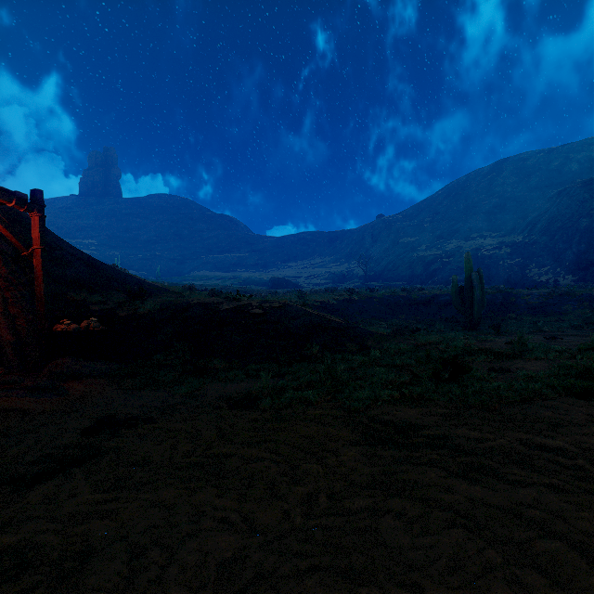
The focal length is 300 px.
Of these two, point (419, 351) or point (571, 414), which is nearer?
point (571, 414)

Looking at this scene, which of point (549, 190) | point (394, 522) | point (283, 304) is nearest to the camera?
point (394, 522)

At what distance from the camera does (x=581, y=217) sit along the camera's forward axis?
41125 millimetres

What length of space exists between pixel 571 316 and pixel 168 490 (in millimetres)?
23817

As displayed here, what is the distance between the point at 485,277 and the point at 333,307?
103 ft

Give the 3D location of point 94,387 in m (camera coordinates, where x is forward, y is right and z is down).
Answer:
(6.34, -4.33, 1.93)

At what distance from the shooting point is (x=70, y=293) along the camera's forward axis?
10188mm

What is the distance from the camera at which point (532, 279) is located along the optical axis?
1405 inches

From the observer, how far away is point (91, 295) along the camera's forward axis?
10688mm

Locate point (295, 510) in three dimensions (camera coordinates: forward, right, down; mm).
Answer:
(1721, -8, 1234)

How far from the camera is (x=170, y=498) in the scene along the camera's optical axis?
1969 millimetres

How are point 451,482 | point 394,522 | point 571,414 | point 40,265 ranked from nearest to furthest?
point 394,522 → point 451,482 → point 571,414 → point 40,265

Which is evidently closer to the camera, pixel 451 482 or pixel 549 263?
pixel 451 482

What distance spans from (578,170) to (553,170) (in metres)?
4.39

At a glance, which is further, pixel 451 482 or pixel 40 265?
pixel 40 265

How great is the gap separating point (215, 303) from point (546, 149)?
96322 millimetres

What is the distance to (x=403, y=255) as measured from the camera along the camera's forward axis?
6172cm

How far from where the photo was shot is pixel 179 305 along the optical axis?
1011 centimetres

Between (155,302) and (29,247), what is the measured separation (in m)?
3.84

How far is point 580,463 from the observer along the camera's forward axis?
2.03 m

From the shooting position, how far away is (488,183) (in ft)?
240

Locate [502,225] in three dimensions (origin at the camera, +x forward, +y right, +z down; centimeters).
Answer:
(5875, 4067, -1404)

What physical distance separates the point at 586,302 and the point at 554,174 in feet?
197
